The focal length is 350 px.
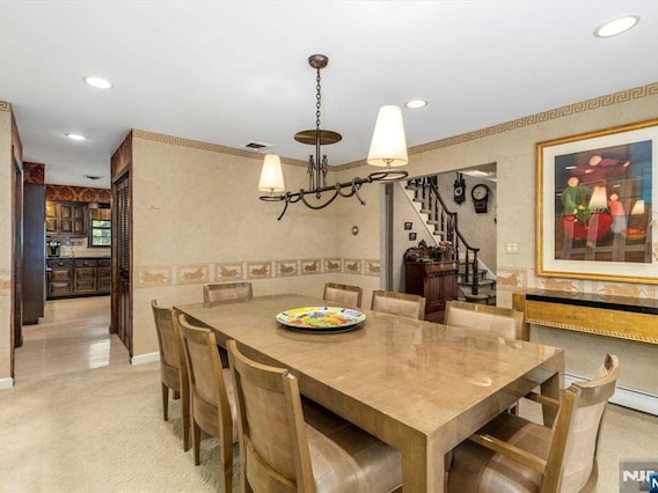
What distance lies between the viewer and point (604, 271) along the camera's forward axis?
2903mm

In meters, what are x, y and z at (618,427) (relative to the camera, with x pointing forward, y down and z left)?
(2.48, 1.27, -2.02)

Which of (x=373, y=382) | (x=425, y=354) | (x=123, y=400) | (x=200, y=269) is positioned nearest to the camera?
(x=373, y=382)

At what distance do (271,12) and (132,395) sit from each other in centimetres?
308

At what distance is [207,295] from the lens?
3.09 metres

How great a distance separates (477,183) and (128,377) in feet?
23.7

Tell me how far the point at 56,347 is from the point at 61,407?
6.53 ft

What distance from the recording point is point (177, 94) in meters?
2.76

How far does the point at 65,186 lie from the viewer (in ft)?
25.1

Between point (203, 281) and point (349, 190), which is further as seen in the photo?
point (349, 190)

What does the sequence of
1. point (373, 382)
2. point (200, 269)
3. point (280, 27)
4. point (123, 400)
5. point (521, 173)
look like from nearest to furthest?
point (373, 382) < point (280, 27) < point (123, 400) < point (521, 173) < point (200, 269)

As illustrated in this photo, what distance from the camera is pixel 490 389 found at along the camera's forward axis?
1.23m

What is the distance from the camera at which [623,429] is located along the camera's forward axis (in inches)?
96.3

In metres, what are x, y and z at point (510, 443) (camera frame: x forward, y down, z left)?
(1.39, 0.78, -0.72)

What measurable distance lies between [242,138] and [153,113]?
99 cm

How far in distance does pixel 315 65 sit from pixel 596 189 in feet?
8.14

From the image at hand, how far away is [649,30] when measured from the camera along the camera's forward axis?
1981 millimetres

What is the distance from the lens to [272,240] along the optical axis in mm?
4754

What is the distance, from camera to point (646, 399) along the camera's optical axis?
2689 millimetres

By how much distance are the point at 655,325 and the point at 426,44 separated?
239cm

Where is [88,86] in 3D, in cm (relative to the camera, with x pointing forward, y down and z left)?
(261, -122, 184)

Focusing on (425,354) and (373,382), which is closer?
(373,382)

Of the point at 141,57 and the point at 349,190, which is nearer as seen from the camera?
the point at 141,57
